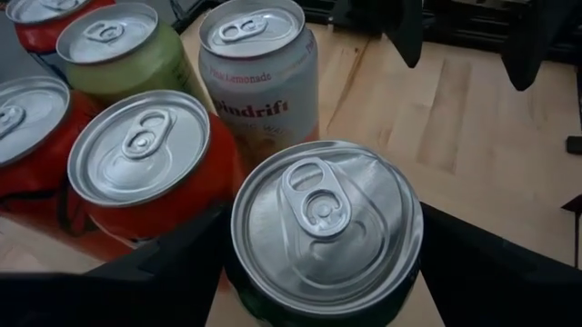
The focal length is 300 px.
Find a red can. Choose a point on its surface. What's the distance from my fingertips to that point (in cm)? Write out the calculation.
Where the fingertips would meet: pixel (320, 217), depth ≈ 11.0 cm
Red can: pixel (45, 110), depth ≈ 12.6 cm
Forward = object depth − fingertip depth = 12.6 − 11.0 = 1.6 cm
Right of the fingertips ≈ -11.7 cm
Down from the fingertips ≈ -4.3 cm
Total distance = √(forward² + right² + down²) = √(1.6² + (-11.7)² + (-4.3)²) = 12.6 cm
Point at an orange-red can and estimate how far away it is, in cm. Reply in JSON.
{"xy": [155, 164], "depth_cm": 10.6}
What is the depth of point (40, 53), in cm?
17.6
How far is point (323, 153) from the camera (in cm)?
10.1
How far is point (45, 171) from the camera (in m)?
0.121
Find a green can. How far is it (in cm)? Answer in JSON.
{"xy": [120, 48], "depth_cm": 15.2}
